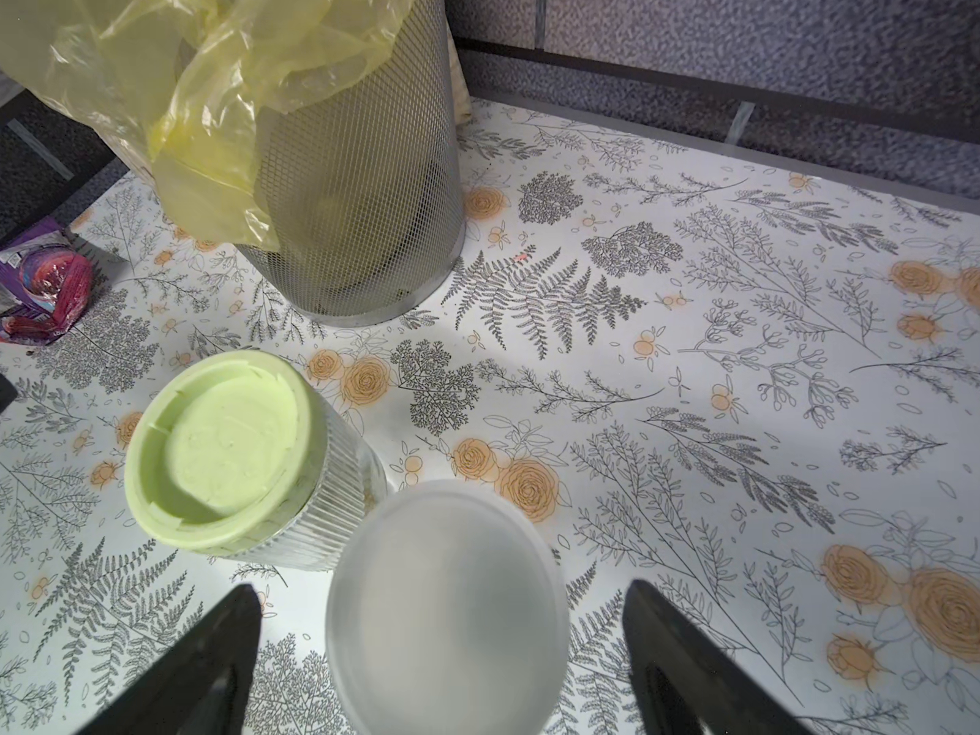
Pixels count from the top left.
Which direction, right or left, would you tug the green lid to get it farther from the middle of the image?

left

Would the green lid survive a crop that discards the left half of the image?

no

